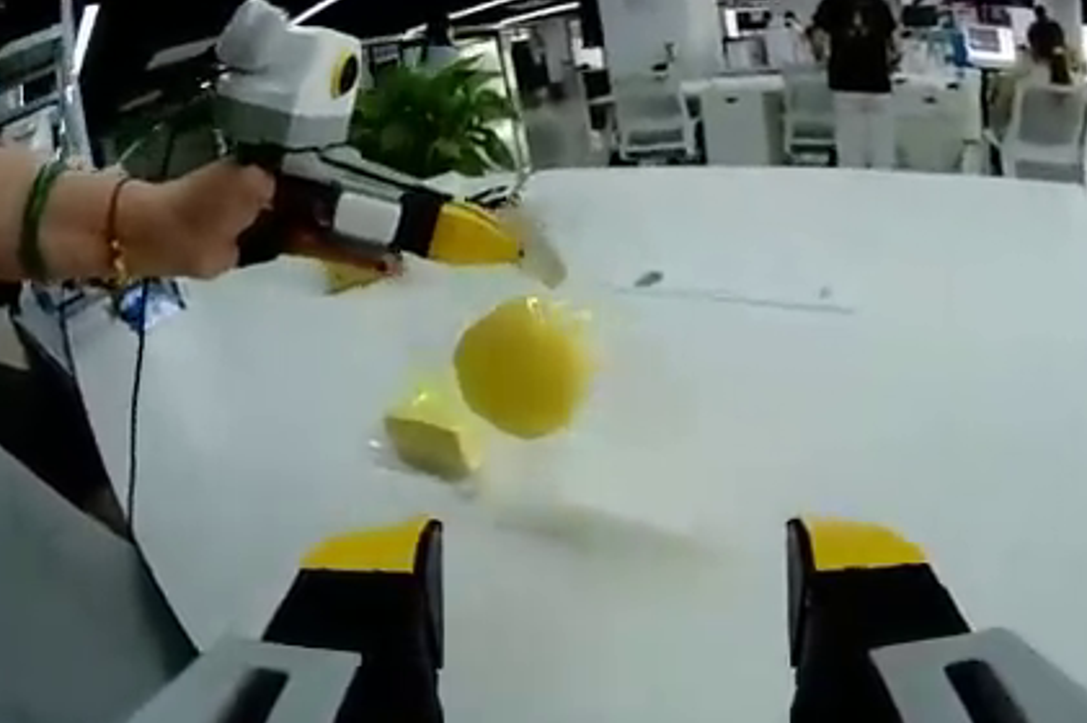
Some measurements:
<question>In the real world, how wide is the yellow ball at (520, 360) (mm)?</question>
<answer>72 millimeters</answer>
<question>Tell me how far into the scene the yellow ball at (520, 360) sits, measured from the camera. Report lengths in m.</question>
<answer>0.276 meters</answer>
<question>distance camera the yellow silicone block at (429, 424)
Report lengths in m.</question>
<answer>0.382 meters</answer>
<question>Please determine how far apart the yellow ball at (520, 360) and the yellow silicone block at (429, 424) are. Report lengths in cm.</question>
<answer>15.3 centimeters</answer>
